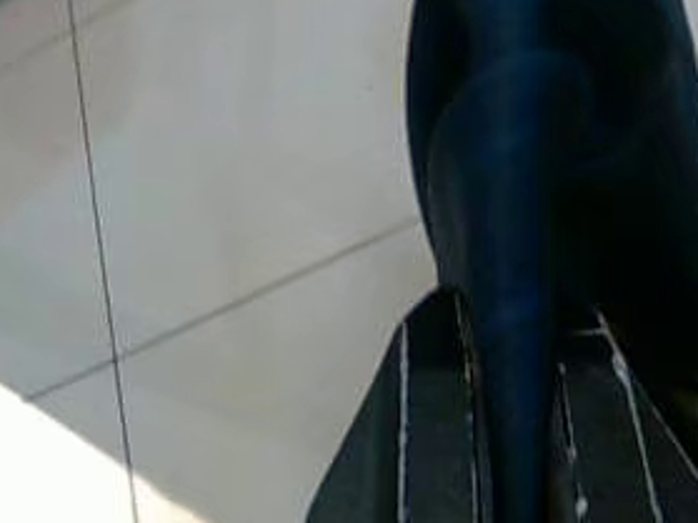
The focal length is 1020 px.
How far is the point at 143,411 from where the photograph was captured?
43.74 inches

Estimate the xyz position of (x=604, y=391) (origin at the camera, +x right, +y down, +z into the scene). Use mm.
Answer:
(20, 10, 81)

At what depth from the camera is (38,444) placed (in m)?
1.153

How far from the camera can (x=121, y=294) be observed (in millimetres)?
1180

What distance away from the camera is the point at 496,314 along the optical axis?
3.32 inches

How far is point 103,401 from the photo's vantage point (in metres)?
1.134

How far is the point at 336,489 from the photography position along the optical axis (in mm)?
79

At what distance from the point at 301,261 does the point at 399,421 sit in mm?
1022

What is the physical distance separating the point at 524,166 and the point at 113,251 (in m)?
1.154

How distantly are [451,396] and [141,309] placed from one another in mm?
1108

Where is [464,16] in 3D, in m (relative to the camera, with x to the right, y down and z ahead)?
(0.011, -0.024, 0.099)

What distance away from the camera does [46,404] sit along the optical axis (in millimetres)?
1167

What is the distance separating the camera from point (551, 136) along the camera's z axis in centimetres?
9.2

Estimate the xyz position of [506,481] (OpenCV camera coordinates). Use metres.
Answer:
(0.012, 0.017, 0.079)

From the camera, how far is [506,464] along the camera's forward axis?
0.261 ft

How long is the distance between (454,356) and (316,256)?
3.318 ft
